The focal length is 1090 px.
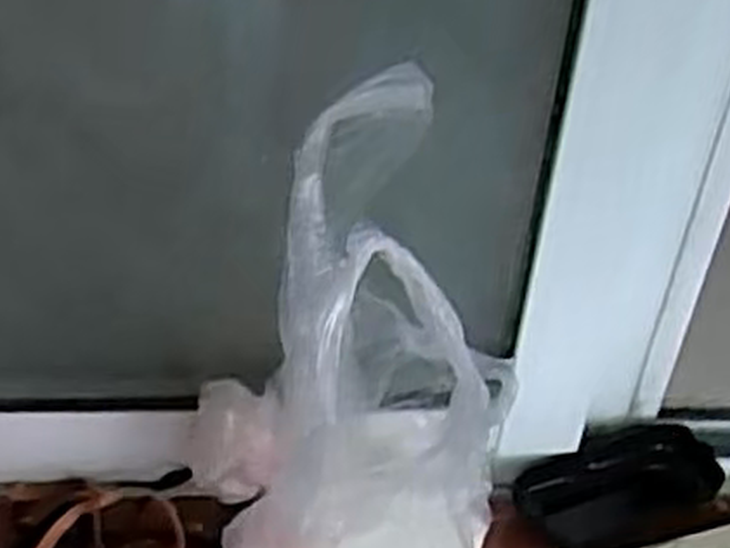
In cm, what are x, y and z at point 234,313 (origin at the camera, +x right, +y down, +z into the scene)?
(-6.9, 2.0, 57.9)

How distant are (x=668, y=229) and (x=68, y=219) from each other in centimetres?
28.4

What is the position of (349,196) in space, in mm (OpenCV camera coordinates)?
(-8, -33, 482)

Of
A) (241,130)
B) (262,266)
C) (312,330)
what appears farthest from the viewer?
(262,266)

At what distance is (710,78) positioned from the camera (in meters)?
0.49

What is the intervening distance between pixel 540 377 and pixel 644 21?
0.19 m

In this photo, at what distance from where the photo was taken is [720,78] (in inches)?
19.56

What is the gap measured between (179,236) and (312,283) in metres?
0.14

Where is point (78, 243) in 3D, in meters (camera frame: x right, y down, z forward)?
(-0.142, -0.016, 0.534)

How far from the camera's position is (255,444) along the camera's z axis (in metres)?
0.51

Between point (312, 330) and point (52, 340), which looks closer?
point (312, 330)

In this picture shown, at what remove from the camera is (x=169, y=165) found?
50.2cm

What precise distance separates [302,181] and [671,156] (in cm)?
18.8

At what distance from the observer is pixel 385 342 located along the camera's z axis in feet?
1.86

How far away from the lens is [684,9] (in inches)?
18.23

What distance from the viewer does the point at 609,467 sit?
63.8 centimetres

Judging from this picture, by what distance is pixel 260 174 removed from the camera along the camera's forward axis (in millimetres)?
514

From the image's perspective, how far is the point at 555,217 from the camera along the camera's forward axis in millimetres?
521

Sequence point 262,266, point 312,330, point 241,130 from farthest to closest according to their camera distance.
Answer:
point 262,266 → point 241,130 → point 312,330

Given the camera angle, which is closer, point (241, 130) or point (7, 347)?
point (241, 130)

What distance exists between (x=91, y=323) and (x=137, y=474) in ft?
0.33

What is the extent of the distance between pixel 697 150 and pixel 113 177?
0.855 feet

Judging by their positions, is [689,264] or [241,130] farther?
[689,264]
